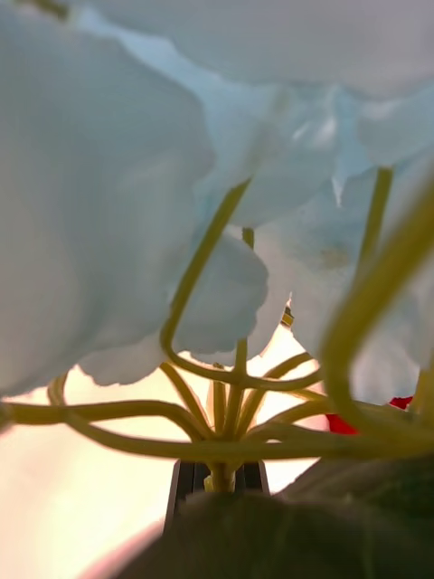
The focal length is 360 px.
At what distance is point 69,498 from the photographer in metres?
0.418

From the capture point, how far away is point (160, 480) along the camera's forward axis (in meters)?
0.390

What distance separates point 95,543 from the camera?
39.3 cm

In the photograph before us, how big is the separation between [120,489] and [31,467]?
13.2 centimetres

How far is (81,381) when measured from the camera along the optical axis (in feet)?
1.508

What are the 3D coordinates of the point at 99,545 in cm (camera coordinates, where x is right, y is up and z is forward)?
(-12.5, -28.4, 39.1)

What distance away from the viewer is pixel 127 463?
1.336 ft

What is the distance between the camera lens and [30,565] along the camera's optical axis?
41.0 centimetres

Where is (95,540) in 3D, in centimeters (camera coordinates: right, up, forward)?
(-13.1, -28.0, 39.4)

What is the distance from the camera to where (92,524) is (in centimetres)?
40.0

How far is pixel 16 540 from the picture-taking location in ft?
1.391

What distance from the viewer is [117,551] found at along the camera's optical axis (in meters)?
0.384

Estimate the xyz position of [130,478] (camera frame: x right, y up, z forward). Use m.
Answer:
(-0.093, -0.213, 0.402)
